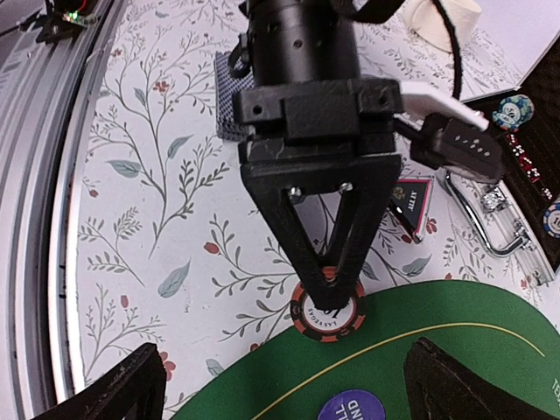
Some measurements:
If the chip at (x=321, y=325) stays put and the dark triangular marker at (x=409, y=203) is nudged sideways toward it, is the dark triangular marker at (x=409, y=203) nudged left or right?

left

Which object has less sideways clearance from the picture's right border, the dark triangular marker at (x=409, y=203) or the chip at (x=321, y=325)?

the dark triangular marker

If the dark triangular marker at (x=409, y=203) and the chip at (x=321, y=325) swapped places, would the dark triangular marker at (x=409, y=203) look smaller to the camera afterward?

no

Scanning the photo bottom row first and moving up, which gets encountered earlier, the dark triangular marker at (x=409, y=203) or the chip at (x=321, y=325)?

the chip

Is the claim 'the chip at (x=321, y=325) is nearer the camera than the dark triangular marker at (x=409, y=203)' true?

yes

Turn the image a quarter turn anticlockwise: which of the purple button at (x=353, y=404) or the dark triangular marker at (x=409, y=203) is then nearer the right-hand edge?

the purple button

